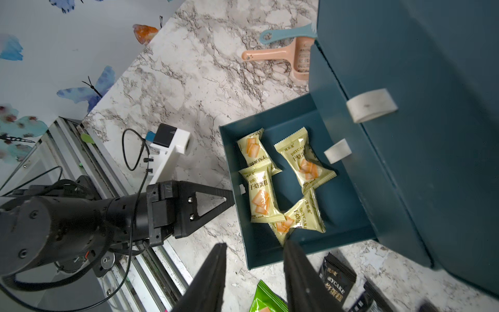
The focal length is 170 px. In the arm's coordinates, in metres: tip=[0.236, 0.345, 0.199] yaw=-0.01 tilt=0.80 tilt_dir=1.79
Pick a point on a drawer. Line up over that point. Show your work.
Drawer: pixel (342, 207)
Where the gripper would land: (277, 230)
Offset right in the picture ~ 0.094 m
Offset up in the picture ~ 0.030 m
Picture right, in the arm's axes = (cos(yaw), sin(yaw)) = (cos(-0.01), sin(-0.01)) = (1.000, -0.010)
Picture up, in the arm's axes = (-sin(yaw), cos(yaw)) = (0.010, 1.000)
Move = offset right * picture right + offset up * picture up = 0.094 * (1.000, -0.010) + 0.030 * (0.010, 1.000) = (0.094, 0.029) m
New position = tip + move = (0.236, 0.345) + (0.094, 0.029) = (0.330, 0.374) m
Length of the move = sqrt(0.094**2 + 0.029**2) = 0.098 m
Lined up before the move (within 0.02 m)? 0.098 >= 0.02, so no
